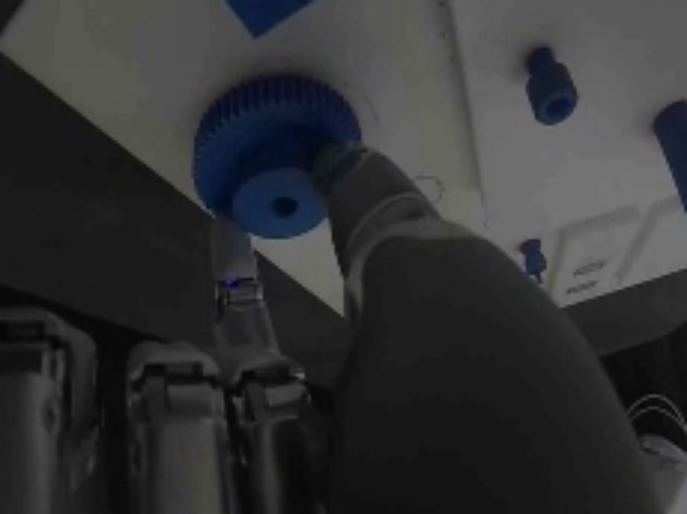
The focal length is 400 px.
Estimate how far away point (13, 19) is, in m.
0.080
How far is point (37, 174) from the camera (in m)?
0.134
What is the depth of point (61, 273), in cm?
19.8
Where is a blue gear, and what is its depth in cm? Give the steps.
Position in the image: (255, 150)
Edges: (237, 224), (303, 80)
Span in pixels = √((303 - 237)² + (224 - 80)²) = 158 px
Physical span ≈ 4.9 cm
Distance from the camera = focal length × physical span / span in pixels = 400 × 4.9 / 158 = 12.4 cm
